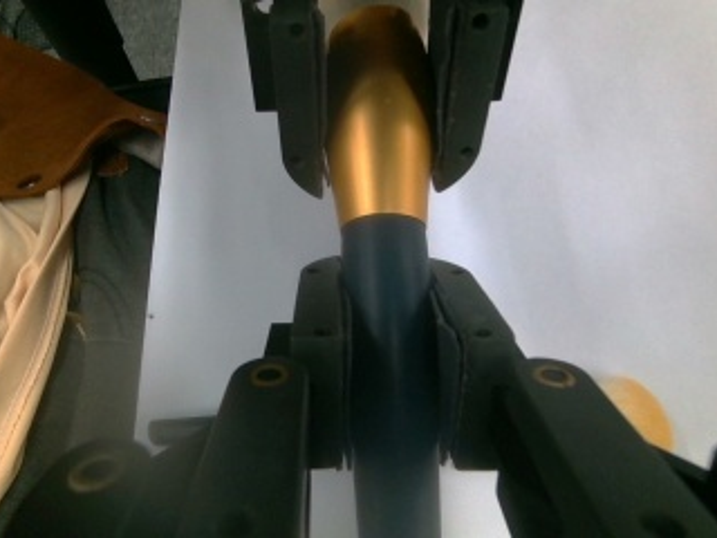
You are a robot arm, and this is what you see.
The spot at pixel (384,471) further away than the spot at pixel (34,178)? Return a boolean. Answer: false
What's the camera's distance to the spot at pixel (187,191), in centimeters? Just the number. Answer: 20.7
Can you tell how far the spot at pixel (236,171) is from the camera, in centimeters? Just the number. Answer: 20.8
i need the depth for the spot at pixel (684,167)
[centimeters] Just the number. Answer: 19.3
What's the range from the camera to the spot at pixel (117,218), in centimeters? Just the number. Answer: 29.2
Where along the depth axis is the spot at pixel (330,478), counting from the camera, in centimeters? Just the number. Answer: 17.0
